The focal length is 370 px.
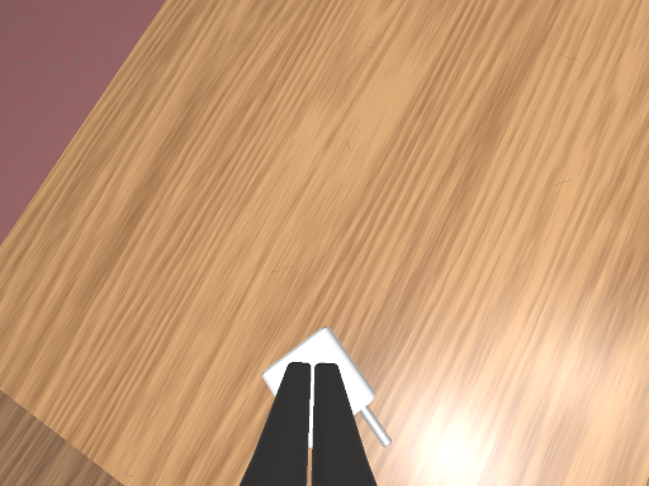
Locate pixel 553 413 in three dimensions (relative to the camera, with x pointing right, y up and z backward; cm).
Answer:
(9.3, -6.9, -14.9)

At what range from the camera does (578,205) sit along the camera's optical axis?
16.6cm

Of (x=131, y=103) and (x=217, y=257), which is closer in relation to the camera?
(x=217, y=257)

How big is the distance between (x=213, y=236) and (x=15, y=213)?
4.394 ft

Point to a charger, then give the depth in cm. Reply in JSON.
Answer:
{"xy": [354, 381], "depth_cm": 14.6}

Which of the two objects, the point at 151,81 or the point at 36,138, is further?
the point at 36,138

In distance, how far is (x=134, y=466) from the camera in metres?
0.167

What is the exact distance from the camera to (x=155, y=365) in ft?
0.577

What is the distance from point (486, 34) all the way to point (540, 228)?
10.7 cm

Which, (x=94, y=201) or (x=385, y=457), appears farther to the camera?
(x=94, y=201)

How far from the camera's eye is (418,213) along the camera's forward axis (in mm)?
175

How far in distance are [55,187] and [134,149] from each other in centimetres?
5.1

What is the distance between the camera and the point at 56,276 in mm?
194

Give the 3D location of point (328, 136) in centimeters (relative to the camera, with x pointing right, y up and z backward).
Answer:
(0.2, 5.6, -19.1)

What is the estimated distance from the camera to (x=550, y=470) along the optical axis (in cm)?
14.4

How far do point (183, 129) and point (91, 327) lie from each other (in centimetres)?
11.5

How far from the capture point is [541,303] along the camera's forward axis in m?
0.159

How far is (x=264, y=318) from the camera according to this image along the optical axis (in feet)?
0.570
